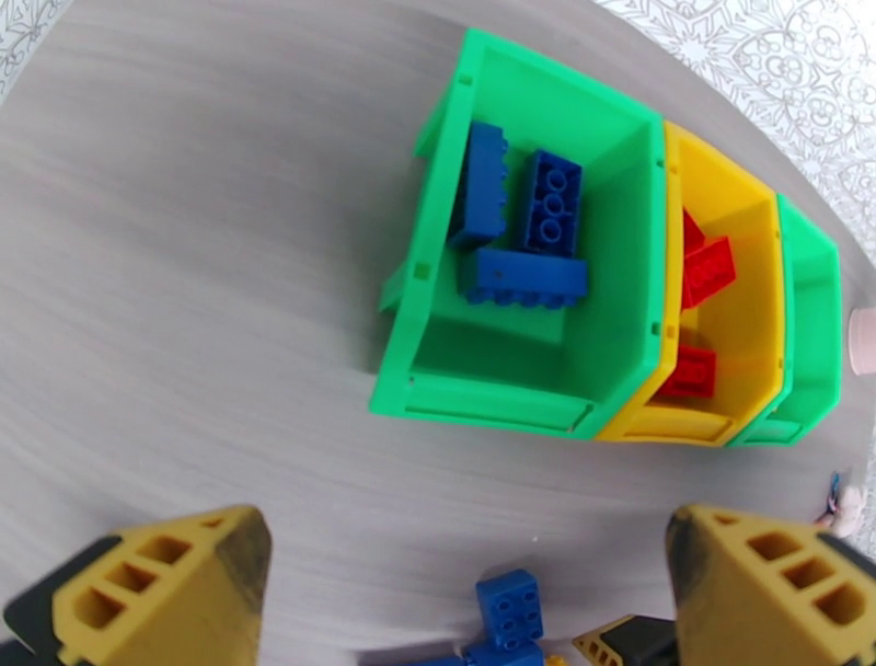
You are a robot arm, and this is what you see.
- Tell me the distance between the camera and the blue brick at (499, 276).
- 224 mm.
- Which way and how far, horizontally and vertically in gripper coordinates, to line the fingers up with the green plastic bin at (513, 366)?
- 30 mm right, 57 mm down.
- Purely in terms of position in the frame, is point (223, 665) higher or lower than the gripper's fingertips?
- Lower.
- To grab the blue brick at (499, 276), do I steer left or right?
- Right.
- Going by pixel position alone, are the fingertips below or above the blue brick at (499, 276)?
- Below.
